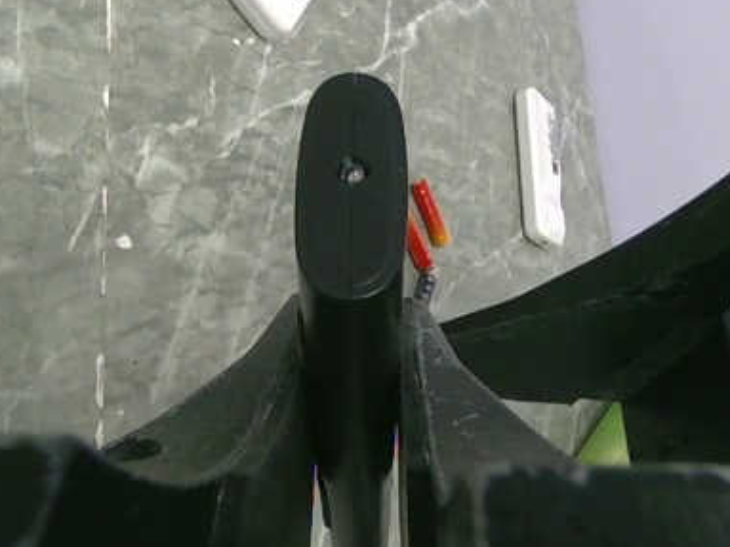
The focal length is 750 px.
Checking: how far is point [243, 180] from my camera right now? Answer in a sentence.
That's 33.6 centimeters.
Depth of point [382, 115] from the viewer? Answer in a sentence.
It's about 10.1 centimeters away.
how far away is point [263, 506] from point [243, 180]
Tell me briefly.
About 27.5 centimeters.
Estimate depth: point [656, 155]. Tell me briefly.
Roughly 78.3 centimeters.
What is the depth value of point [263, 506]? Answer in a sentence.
That's 7.3 centimeters.
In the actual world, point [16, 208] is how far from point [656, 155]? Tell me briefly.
About 69.3 centimeters apart.
